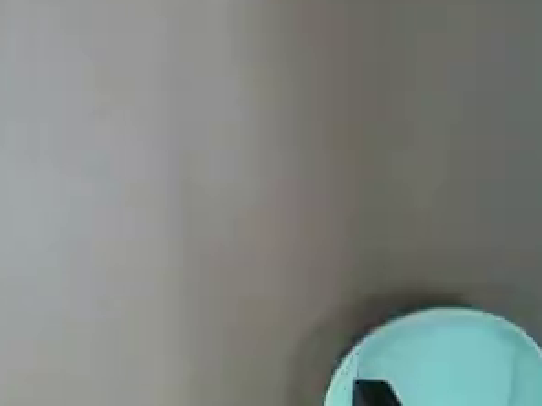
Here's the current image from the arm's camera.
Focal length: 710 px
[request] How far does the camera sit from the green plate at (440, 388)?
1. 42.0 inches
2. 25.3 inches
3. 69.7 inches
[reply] 2. 25.3 inches
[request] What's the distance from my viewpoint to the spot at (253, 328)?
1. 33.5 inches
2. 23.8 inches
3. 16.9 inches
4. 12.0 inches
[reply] 2. 23.8 inches
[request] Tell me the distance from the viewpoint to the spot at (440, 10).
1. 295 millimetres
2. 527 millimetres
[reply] 2. 527 millimetres
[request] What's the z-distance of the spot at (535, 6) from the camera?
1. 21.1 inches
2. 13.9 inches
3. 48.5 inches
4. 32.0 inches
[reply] 1. 21.1 inches
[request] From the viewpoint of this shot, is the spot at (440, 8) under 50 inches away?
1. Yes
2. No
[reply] 1. Yes
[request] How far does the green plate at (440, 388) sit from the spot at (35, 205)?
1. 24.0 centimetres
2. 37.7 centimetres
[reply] 2. 37.7 centimetres
